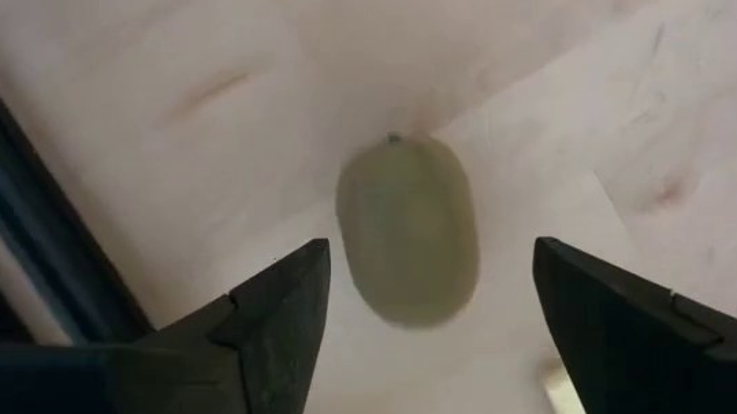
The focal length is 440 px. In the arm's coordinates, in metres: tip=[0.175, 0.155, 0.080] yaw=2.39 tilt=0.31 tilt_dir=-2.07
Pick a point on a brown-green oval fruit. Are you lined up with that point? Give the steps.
Brown-green oval fruit: at (405, 209)
Spot straight below the gripper: (429, 223)
Offset right in the image ≈ -0.008 m
Offset up in the image ≈ 0.005 m
Image right, in the arm's axes = (cos(yaw), sin(yaw)) = (cos(2.39), sin(2.39)) = (-0.731, 0.683)
Image up, in the arm's axes = (-sin(yaw), cos(yaw)) = (-0.683, -0.731)
Move = offset right × image right + offset up × image up = -0.008 × (-0.731, 0.683) + 0.005 × (-0.683, -0.731) = (0.002, -0.009) m
Goal = tip + move = (0.175, 0.155) + (0.002, -0.009) = (0.177, 0.146) m
Length of the move = √(0.002² + (-0.009)²) = 0.009 m
Lined up (within 0.02 m)? 0.009 < 0.02, so yes
